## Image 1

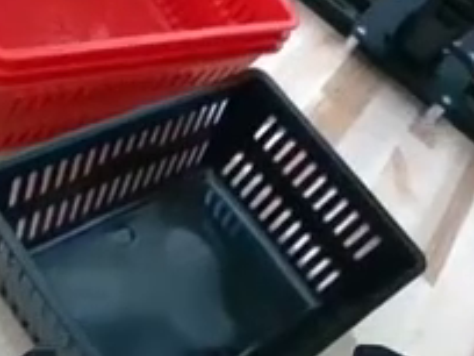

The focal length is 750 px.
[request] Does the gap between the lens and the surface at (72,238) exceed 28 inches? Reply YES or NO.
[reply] NO
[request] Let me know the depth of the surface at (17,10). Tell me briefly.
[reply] Depth: 13.9 inches.
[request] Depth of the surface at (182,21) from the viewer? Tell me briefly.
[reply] 15.3 inches, roughly.
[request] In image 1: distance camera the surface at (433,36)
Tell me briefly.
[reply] Estimated at 30.7 inches.
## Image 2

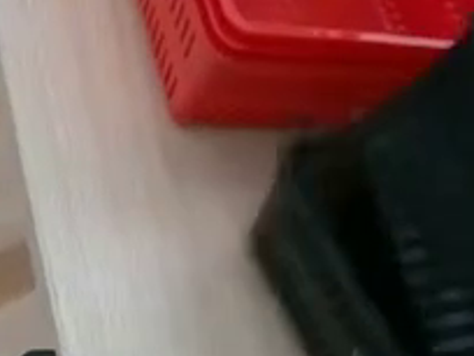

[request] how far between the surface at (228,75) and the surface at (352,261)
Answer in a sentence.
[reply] I'd say 3.0 inches.
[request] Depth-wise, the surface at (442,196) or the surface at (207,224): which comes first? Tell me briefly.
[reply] Going with the surface at (442,196).
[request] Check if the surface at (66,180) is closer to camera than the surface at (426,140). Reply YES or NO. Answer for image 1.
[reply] YES
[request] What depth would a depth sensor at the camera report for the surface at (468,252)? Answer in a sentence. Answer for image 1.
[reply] The surface at (468,252) sits about 27.1 inches away.
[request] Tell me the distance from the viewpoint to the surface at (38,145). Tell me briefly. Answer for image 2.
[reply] About 10.7 inches from the camera.
